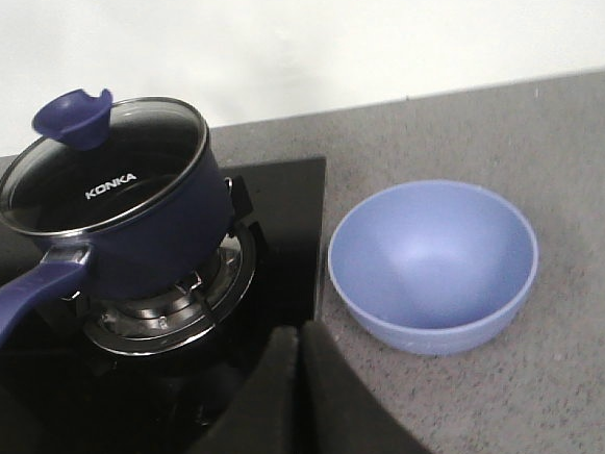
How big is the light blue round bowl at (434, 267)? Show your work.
Actual size ~ 15.0 cm
Edge pixels: (369, 197), (502, 329)
Apparent size = sqrt((502 - 369)**2 + (329 - 197)**2) = 187 px
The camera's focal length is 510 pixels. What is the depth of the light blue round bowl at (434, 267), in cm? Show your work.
Depth = focal length * actual size / apparent size = 510 * 15.0 / 187 = 40.9 cm
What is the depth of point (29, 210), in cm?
37.7
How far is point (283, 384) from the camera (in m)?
0.086
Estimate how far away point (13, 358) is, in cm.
47.6
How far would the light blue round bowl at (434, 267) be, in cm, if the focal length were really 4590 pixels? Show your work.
Depth = focal length * actual size / apparent size = 4590 * 15.0 / 187 = 368.2 cm
